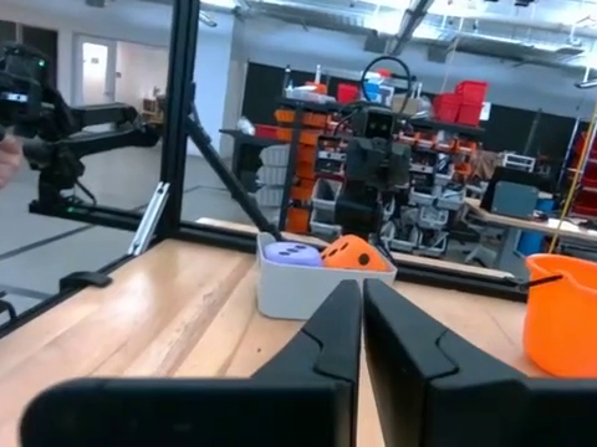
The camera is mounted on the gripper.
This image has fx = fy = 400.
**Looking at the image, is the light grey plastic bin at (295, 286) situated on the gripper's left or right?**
For the light grey plastic bin at (295, 286), it's left.

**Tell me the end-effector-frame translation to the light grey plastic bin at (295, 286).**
Measured from the fingertips in the gripper's own frame, the light grey plastic bin at (295, 286) lies 0.044 m left, 0.205 m down and 0.374 m forward.

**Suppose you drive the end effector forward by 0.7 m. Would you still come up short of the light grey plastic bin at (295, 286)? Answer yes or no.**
No.

